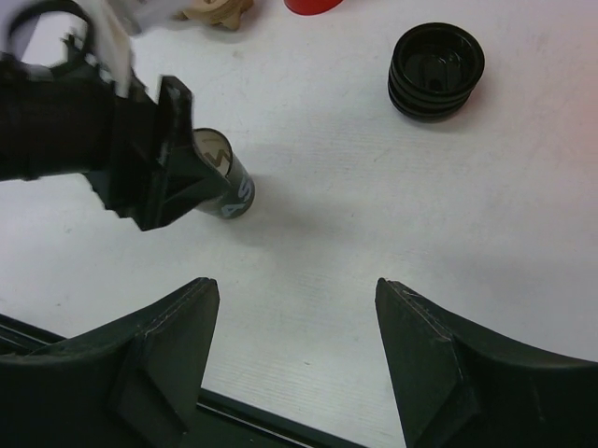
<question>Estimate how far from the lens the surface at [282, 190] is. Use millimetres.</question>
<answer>443 mm.</answer>
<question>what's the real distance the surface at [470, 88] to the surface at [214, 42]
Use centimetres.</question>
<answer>38.1 cm.</answer>
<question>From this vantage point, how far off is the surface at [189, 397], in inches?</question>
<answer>4.3 in.</answer>
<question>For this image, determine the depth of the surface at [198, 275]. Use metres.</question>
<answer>0.445 m.</answer>
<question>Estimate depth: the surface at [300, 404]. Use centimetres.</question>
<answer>36.7 cm.</answer>
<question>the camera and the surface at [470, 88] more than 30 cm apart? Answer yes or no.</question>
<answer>Yes.</answer>
